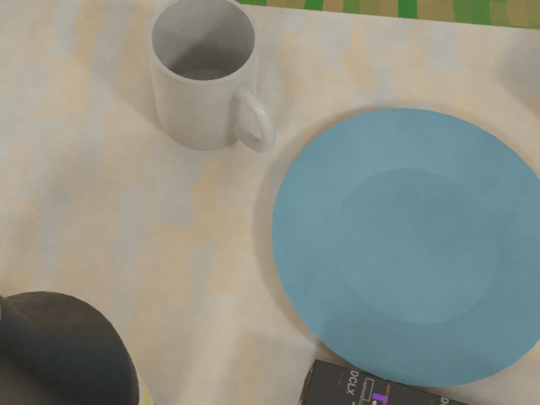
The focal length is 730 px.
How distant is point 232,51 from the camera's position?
0.532m

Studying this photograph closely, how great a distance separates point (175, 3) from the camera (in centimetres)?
48.2

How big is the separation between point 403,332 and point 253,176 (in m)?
0.154

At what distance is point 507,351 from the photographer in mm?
474

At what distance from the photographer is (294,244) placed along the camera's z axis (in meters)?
0.497

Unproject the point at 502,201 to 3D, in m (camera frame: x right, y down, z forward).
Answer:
(0.168, -0.001, 0.525)

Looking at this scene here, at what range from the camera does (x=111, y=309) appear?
1.588 feet

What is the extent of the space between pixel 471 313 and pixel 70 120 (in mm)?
320

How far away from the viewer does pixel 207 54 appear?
0.544 meters

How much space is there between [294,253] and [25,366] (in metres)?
0.289

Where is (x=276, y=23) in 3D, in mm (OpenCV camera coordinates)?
(5, -145, 588)

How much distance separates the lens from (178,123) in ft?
1.670

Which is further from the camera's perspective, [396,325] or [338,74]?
[338,74]

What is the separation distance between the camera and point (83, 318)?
276mm

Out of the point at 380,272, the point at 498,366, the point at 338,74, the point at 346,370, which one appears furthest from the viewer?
the point at 338,74

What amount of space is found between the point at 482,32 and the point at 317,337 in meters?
0.293

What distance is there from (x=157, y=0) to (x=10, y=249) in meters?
0.234

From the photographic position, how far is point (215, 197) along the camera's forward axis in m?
0.522

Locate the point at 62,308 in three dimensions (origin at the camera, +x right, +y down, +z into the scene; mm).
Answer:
(-77, 39, 270)

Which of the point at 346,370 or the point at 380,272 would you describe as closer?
the point at 346,370

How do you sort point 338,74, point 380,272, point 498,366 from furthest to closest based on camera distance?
point 338,74 > point 380,272 > point 498,366

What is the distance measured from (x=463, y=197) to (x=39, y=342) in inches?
14.57
